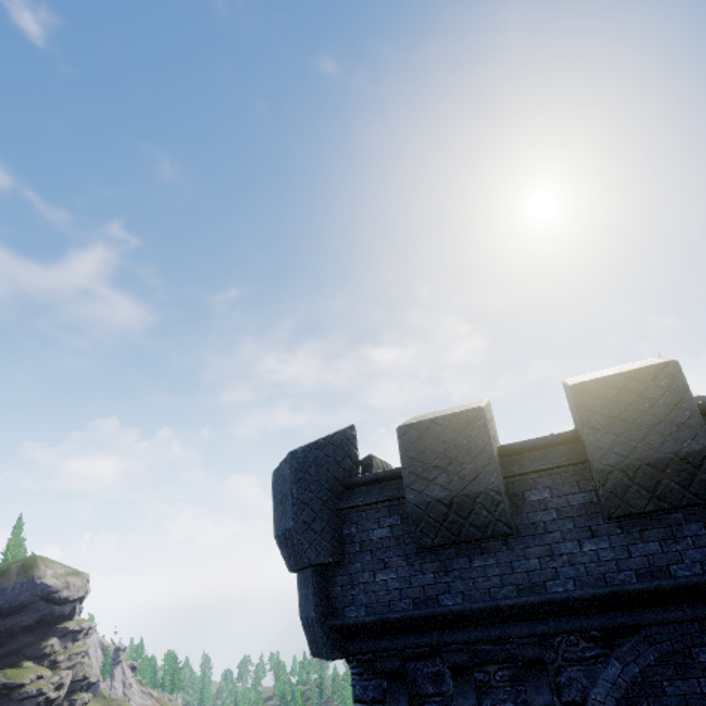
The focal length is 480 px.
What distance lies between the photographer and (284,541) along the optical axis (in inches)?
308

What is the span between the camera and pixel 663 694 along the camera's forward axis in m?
6.05

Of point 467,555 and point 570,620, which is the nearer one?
point 570,620

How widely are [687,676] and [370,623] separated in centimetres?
450

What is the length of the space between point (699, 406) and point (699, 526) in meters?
1.57

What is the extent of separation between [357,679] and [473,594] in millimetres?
2415

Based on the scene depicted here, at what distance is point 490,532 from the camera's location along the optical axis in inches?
245

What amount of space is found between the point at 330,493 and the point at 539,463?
3.30 meters

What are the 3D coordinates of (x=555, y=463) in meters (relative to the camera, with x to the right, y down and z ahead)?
(2.87, 1.59, 6.42)

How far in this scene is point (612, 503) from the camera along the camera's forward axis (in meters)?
5.72

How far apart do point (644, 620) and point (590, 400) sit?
2789mm

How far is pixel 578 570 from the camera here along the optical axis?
231 inches

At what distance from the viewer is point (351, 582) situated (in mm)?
7040

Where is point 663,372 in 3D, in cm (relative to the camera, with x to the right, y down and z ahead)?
(404, 29, 593)

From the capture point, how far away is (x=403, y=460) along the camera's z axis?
6.93m

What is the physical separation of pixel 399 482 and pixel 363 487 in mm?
639

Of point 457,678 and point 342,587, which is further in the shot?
point 342,587

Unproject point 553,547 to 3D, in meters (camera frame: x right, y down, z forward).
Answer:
(2.72, 2.66, 6.09)

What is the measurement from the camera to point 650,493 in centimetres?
558

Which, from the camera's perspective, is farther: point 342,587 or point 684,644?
point 342,587

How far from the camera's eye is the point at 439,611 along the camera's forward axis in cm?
630
